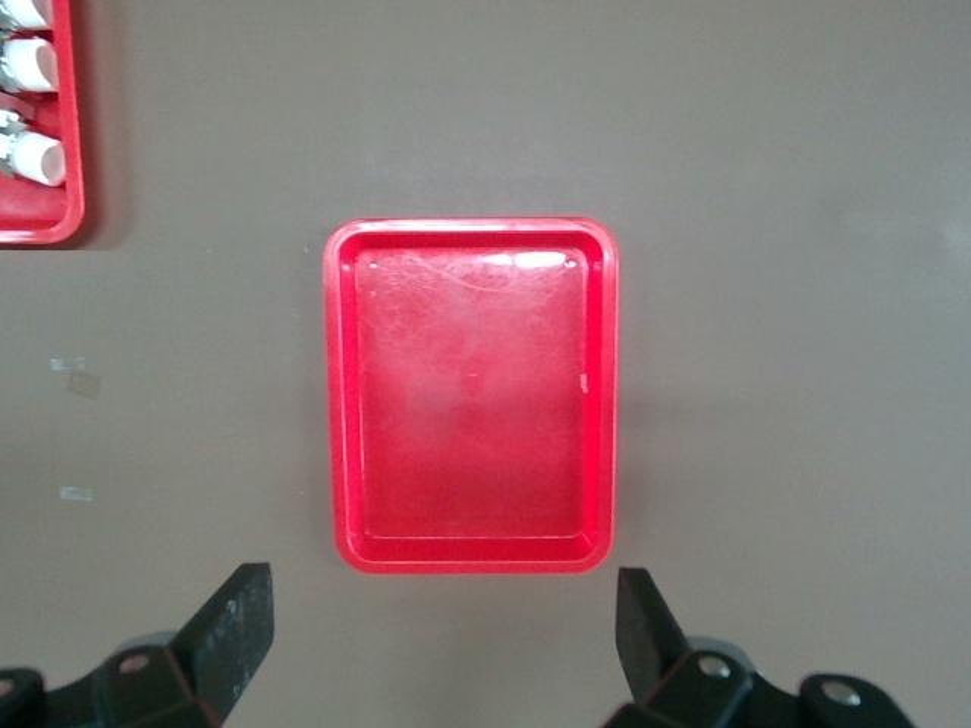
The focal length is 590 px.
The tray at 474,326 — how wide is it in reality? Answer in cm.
roughly 26.3 cm

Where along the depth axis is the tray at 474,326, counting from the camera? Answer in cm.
roughly 56.0 cm

